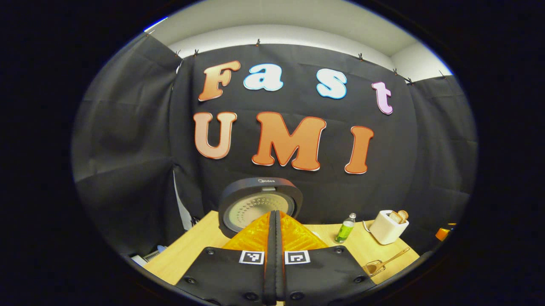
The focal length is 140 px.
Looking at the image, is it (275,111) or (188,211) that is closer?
(275,111)

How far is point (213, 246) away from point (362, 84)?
1.27 meters

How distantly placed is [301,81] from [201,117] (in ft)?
2.21

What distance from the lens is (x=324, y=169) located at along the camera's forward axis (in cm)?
68.8

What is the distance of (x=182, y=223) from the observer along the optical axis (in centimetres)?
88.0

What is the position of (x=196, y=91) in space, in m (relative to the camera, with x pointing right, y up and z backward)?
(-0.536, 0.515, -0.758)

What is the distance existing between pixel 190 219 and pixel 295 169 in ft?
3.45

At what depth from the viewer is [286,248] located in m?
0.07

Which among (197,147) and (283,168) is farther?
(197,147)

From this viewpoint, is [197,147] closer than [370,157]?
No

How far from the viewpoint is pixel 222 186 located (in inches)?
32.55

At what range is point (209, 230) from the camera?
578 mm

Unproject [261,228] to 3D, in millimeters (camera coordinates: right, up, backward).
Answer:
(-10, -74, -103)

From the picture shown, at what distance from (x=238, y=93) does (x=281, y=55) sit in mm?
410

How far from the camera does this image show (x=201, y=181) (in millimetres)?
905

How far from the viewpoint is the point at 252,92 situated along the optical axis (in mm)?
704

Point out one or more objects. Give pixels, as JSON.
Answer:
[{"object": "wooden spoon", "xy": [389, 259]}, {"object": "chopstick holder", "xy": [374, 267]}, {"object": "table", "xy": [187, 250]}]

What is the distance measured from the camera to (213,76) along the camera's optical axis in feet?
2.38
